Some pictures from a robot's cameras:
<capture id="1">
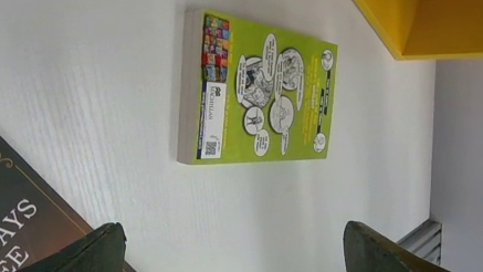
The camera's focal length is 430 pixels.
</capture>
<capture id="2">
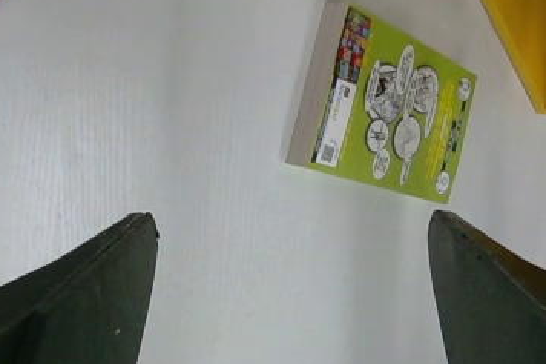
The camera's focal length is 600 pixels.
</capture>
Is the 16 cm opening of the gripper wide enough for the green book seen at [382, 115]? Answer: Yes.
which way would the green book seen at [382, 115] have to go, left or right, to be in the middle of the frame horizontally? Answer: Left.
